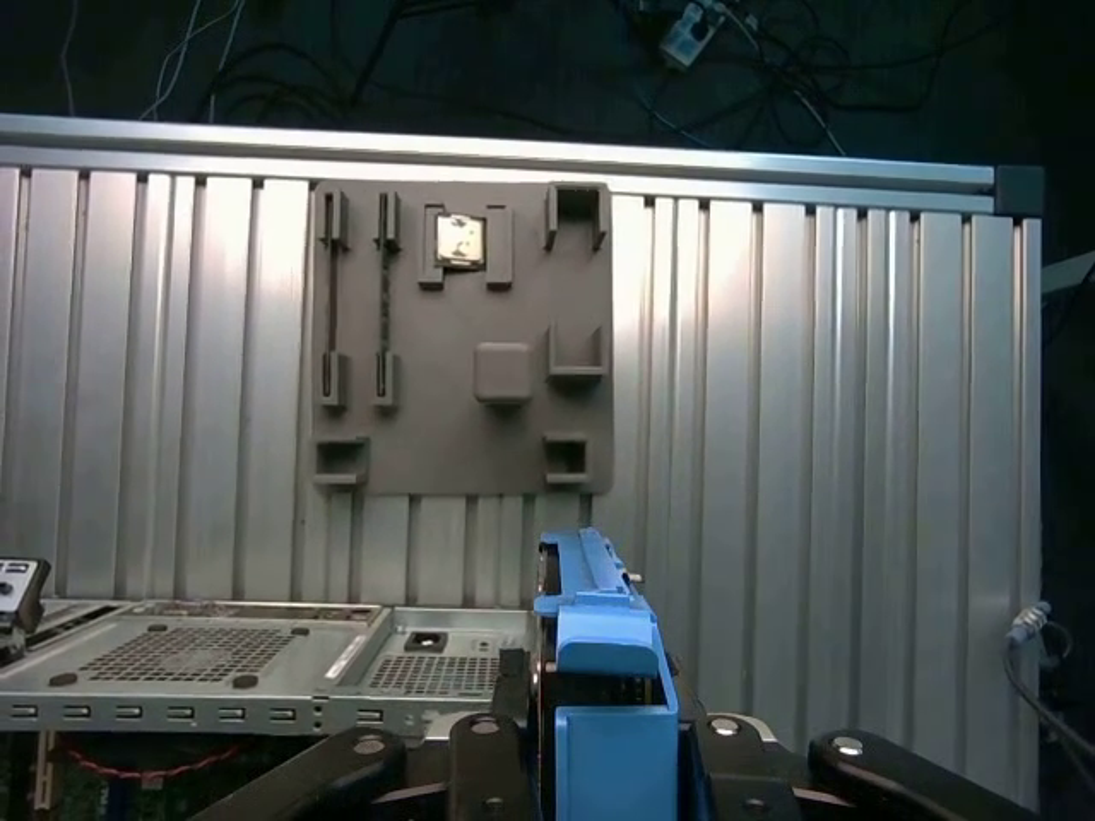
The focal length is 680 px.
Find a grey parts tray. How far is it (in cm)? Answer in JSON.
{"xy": [462, 329], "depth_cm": 46.6}
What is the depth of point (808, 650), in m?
0.477
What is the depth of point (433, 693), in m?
0.308
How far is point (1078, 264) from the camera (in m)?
1.105
